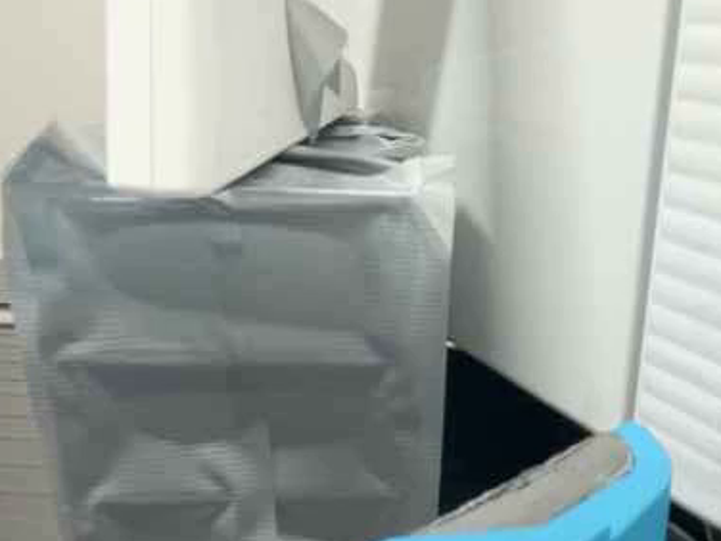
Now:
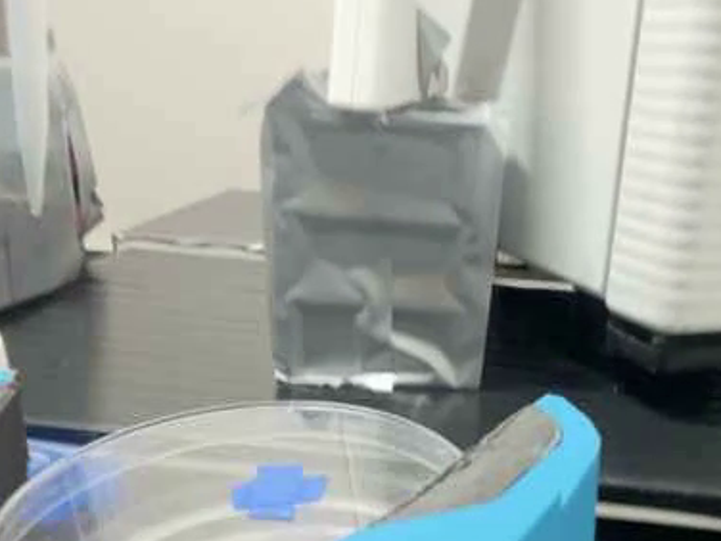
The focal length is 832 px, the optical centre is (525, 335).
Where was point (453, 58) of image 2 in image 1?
[361, 54]
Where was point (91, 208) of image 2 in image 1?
out of view
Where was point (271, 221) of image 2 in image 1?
[41, 380]
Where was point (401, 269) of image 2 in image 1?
[286, 440]
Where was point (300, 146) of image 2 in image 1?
[77, 253]
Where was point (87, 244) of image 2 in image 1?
out of view
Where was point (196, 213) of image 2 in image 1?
hidden
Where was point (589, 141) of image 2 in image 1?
[587, 202]
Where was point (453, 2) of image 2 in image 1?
out of view
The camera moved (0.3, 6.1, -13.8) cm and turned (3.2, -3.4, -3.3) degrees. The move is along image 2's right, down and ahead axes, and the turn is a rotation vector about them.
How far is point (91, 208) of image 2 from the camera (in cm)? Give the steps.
Same point in image 1: out of view, so can't triangulate
Depth: about 51.1 cm
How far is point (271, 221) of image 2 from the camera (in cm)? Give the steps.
Same point in image 1: (41, 380)
Lens distortion: small
With the camera's turn undone = (41, 380) rotated by (-3.2, 3.4, 3.3) degrees = (100, 399)
Parallax in y = 399 - 221 = 178 px
Pixels from centre = 399 - 335 = 64 px
Depth = (focal length * move down - pixels from centre * move ahead) / parallax = (832 * 6.1 - 64 * (-13.8)) / 178 = (5075.2 - (-883.2)) / 178 = 5958.4 / 178 = 33.5 cm
